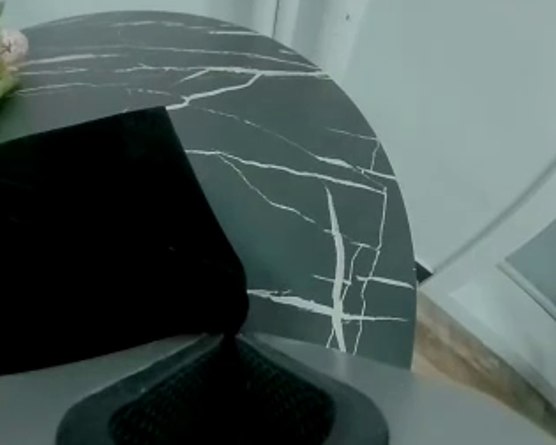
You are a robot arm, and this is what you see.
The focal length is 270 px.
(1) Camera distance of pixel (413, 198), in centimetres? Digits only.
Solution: 79.6
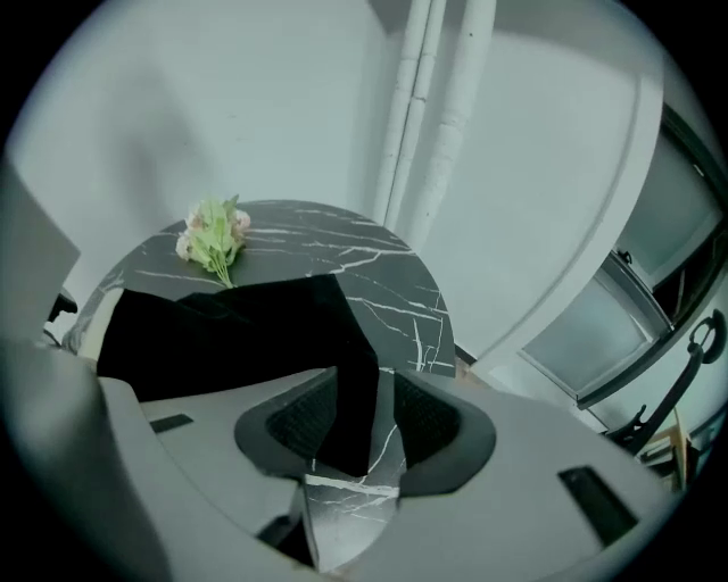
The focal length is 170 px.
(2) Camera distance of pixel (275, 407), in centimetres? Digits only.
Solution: 5.7
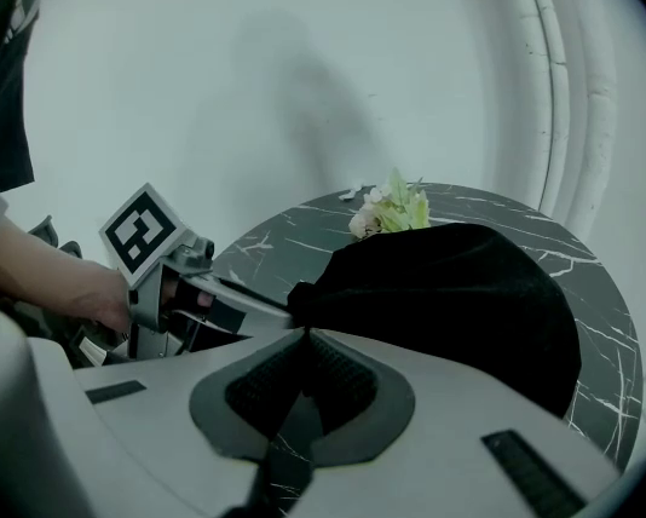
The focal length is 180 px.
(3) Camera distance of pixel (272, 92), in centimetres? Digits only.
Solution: 39.0
